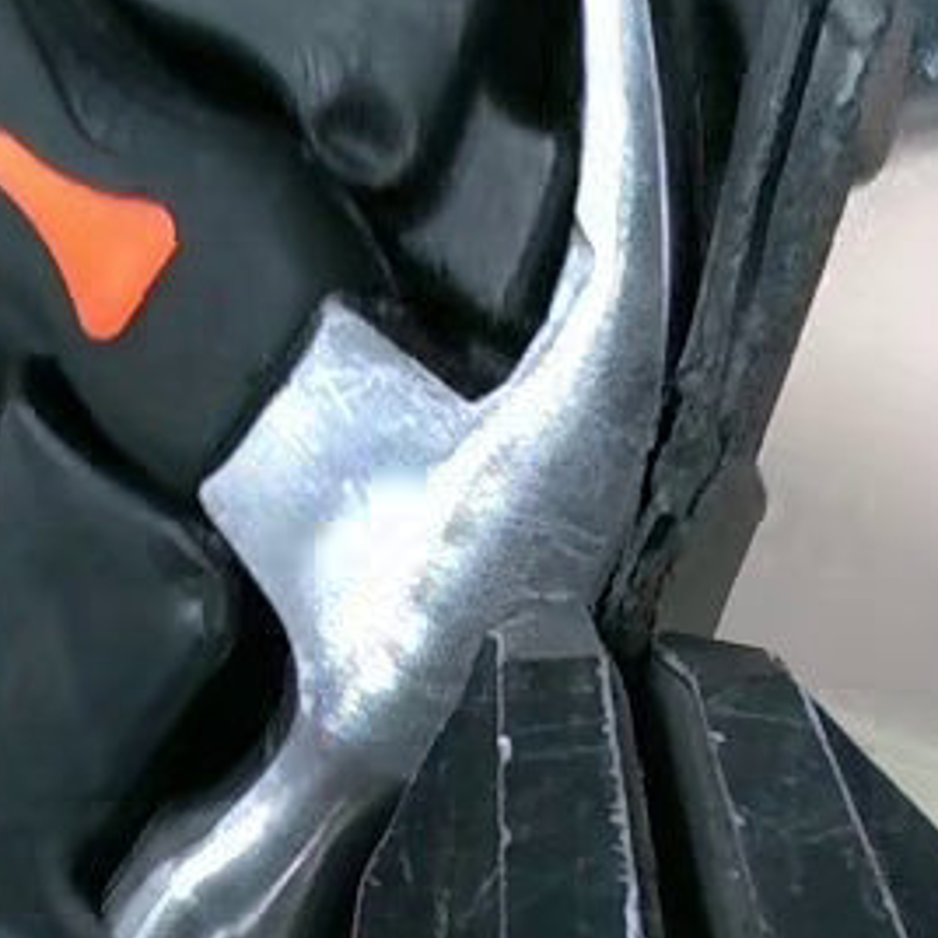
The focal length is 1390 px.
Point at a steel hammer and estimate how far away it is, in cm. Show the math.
Location: (435, 547)
Edge pixels: (296, 368), (610, 559)
Size in pixels = √((610 - 296)² + (559 - 368)²) = 368 px
True size ≈ 3.3 cm
Distance from the camera = focal length × true size / size in pixels = 1390 × 3.3 / 368 = 12.5 cm
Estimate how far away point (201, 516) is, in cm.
13.3
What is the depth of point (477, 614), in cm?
12.2
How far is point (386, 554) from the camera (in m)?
0.124
